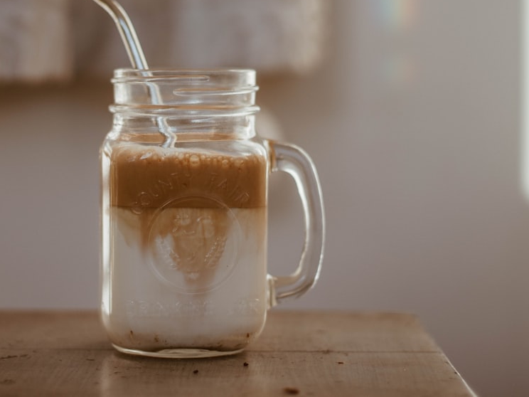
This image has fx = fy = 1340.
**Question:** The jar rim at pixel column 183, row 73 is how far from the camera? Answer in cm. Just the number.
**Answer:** 61.8

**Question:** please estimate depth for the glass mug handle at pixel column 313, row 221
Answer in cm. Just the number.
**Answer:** 65.0

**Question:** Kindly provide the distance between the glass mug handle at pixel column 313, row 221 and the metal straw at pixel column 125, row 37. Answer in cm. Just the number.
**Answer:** 12.8

